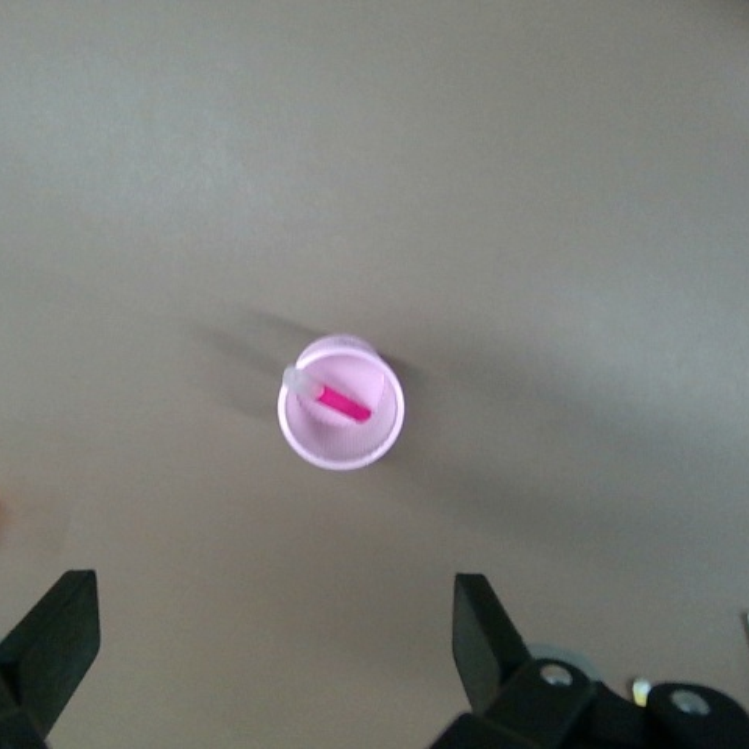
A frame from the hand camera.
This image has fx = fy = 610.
Prompt: how far till the fingertips are even with the pink cup at pixel [334, 443]
(in m)
Response: 0.32m

Prompt: What's the move from fingertips to the pink marker at pixel [300, 381], per gripper axis? (in m)
Response: Right: 0.00m; up: 0.04m; forward: 0.26m

Prompt: Left or right of the claw is the pink cup at pixel [334, 443]?
Response: Right

